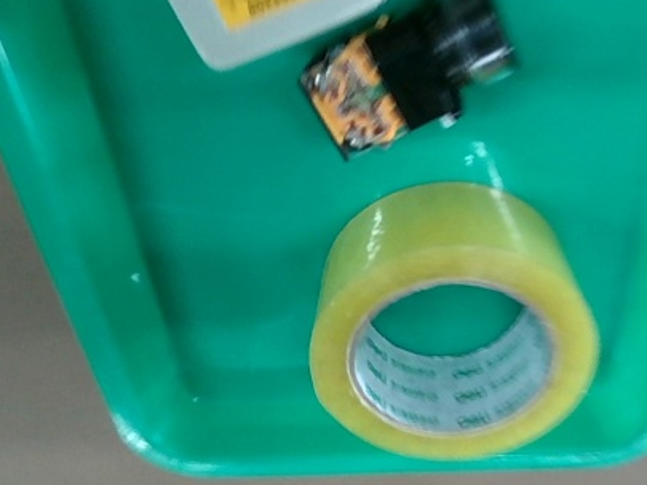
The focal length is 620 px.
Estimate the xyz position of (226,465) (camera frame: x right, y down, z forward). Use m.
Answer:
(-0.048, 0.111, 0.305)

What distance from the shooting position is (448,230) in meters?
0.219

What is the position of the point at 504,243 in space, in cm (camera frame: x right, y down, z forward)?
(6.3, 0.0, 21.3)

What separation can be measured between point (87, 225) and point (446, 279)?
140mm

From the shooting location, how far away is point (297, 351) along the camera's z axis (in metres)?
0.302

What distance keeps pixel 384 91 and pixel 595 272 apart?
0.131 m

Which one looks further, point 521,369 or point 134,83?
point 521,369

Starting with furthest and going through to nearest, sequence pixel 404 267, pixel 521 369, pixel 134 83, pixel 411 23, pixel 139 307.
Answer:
pixel 139 307 > pixel 521 369 > pixel 134 83 > pixel 404 267 > pixel 411 23

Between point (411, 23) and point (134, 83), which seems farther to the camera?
point (134, 83)

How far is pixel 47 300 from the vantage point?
30.2 centimetres

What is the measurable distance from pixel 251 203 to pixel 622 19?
0.154 metres

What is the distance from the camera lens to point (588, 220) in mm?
250

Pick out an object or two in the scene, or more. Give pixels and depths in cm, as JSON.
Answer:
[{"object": "tape", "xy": [454, 321], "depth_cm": 28.5}]

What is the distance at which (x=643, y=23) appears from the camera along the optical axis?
209 mm

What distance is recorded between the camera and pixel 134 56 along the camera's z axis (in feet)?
0.767

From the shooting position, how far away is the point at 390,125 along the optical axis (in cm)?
21.0

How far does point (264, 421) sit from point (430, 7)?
212 mm

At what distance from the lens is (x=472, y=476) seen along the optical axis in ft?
1.126
